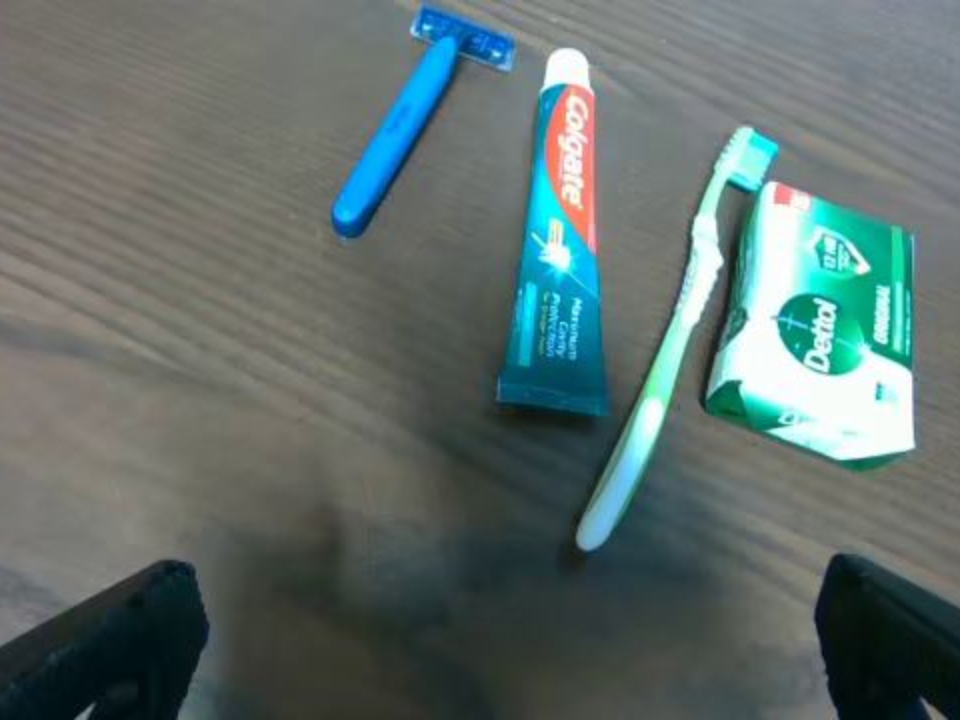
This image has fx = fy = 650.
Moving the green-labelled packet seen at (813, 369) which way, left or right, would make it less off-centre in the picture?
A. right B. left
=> B. left
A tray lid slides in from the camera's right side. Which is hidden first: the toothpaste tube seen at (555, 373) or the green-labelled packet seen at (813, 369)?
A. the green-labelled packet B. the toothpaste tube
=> A. the green-labelled packet
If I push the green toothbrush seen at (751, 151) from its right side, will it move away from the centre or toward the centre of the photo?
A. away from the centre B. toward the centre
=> B. toward the centre
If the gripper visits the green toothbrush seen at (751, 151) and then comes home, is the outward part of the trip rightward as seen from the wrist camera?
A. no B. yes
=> B. yes
